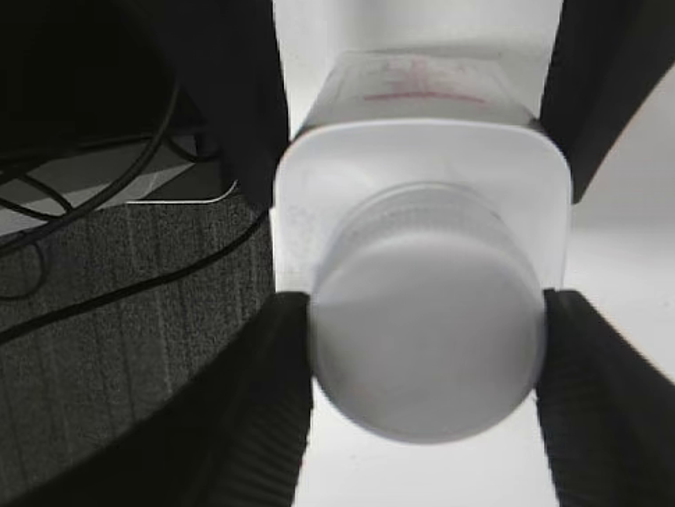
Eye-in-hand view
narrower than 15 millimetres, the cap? No.
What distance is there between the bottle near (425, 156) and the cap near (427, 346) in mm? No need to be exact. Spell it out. Thirty-five millimetres.
